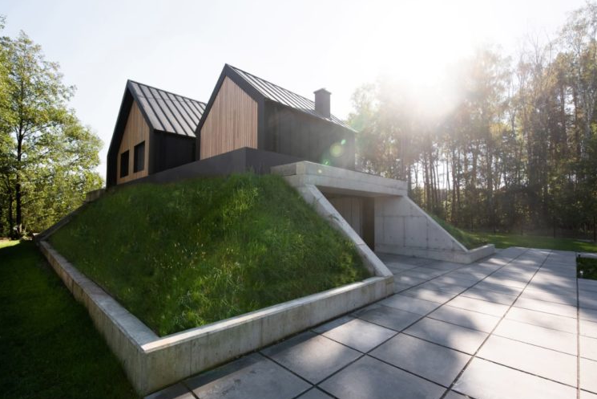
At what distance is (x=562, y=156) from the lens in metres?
24.0

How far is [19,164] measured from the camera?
1715 centimetres

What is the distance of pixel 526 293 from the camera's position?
6545mm

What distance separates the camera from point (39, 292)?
7.12 metres

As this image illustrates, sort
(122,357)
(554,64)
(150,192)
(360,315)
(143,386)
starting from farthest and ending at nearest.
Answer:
1. (554,64)
2. (150,192)
3. (360,315)
4. (122,357)
5. (143,386)

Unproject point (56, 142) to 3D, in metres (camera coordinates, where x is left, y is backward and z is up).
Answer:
(20.63, -22.60, 4.83)

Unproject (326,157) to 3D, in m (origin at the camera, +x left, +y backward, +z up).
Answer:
(-1.47, -14.33, 2.21)

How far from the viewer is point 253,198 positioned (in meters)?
6.75

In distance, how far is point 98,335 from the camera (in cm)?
445

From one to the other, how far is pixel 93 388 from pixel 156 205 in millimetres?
5750

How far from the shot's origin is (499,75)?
2403 cm

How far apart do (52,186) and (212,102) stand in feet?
65.1

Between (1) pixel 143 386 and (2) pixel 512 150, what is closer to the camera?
(1) pixel 143 386

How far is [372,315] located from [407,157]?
83.2 ft

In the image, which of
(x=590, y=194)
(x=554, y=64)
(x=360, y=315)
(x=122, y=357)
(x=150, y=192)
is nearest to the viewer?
(x=122, y=357)

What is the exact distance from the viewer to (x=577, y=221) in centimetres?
2032

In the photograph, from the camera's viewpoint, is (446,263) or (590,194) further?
(590,194)

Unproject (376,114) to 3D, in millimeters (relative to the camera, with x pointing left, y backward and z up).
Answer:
(-8450, -29529, 9254)

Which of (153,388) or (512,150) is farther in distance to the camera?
(512,150)

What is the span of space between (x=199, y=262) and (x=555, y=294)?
826 centimetres

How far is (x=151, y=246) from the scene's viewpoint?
6347mm

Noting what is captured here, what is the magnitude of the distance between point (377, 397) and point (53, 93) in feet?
101

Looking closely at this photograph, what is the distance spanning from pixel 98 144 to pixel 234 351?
31.3 m
